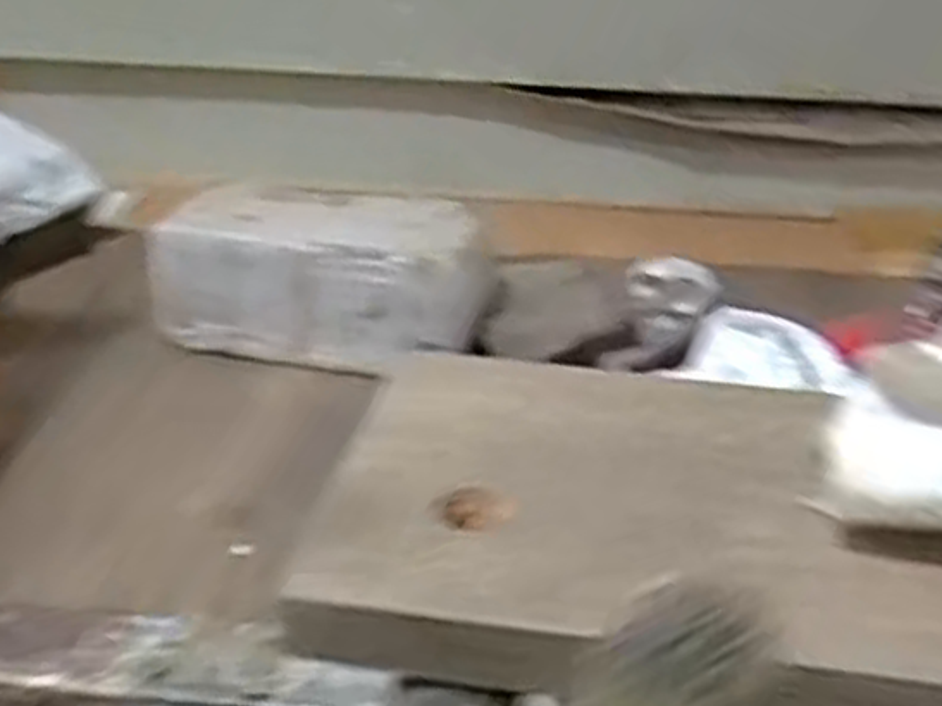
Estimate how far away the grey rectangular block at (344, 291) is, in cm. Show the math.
Edge pixels: (147, 271), (498, 291)
Real size ≈ 26.1 cm
Size in the image = √((498 − 147)² + (291 − 271)²) = 352 px
Focal length ≈ 1250 px
Distance = focal length × real size ÷ size in the image = 1250 × 26.1 ÷ 352 = 92.7 cm
